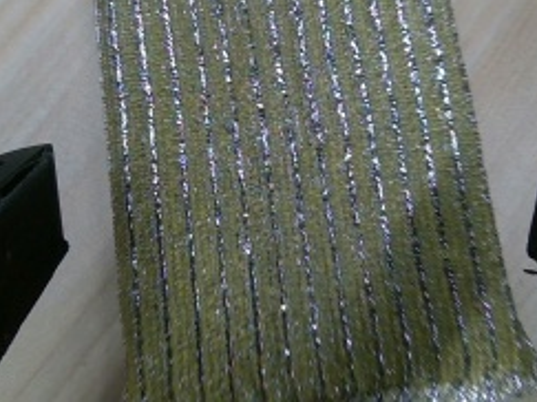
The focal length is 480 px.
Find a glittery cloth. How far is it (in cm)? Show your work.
Location: (312, 277)
Endpoints: (112, 177), (475, 141)
Span in the image = √((475 − 112)² + (177 − 141)²) = 365 px
Actual span ≈ 9.3 cm
Distance from the camera = focal length × actual span ÷ span in the image = 480 × 9.3 ÷ 365 = 12.2 cm
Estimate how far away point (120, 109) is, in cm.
12.4
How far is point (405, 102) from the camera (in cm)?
12.5
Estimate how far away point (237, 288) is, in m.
0.12
